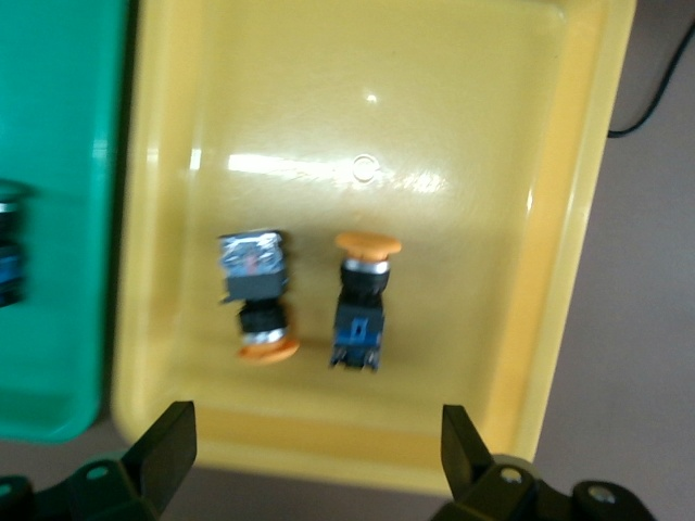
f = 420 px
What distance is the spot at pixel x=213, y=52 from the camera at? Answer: 0.255 meters
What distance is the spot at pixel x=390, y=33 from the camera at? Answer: 0.254 meters
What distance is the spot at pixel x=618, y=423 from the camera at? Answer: 0.290 meters
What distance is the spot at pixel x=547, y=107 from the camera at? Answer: 0.257 meters
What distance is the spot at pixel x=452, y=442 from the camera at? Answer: 0.131 meters
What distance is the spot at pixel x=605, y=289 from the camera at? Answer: 0.278 meters
